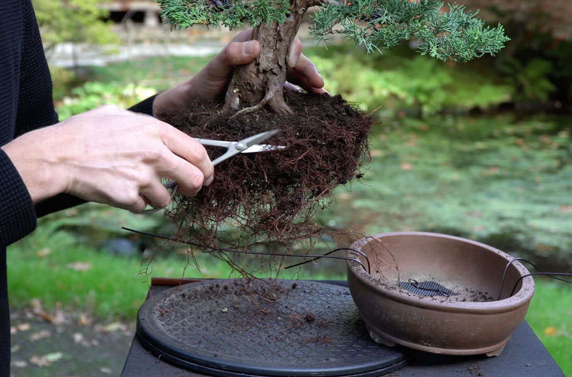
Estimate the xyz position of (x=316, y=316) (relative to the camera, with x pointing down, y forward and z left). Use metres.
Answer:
(0.35, 1.55, -0.08)

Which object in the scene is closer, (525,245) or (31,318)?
(31,318)

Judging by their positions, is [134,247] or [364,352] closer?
[364,352]

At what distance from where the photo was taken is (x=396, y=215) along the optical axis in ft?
17.7

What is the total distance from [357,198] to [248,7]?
474 centimetres

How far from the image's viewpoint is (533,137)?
8.48 meters

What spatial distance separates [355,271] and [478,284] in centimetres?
43

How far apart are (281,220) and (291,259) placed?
1448mm

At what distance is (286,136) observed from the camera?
1357 millimetres

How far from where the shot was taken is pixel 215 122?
4.67 feet

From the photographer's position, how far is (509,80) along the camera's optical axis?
11008 millimetres

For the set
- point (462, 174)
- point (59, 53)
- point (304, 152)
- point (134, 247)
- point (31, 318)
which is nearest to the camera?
point (304, 152)

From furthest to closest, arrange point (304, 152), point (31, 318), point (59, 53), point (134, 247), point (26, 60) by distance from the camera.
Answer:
point (59, 53), point (134, 247), point (31, 318), point (26, 60), point (304, 152)

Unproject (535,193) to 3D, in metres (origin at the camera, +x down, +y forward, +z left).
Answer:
(0.05, 6.18, -2.71)

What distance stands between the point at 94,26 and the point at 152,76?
5.70 feet

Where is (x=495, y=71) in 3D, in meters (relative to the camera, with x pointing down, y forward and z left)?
(-2.29, 11.19, -4.12)

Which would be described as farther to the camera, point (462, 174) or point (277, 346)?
point (462, 174)

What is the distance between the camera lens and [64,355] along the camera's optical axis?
10.3ft

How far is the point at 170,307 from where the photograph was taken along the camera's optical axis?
1.57 metres

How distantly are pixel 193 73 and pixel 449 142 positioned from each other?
15.0ft

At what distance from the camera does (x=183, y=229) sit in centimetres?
148

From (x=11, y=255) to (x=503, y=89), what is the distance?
9157 millimetres

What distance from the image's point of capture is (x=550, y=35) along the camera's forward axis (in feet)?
36.2
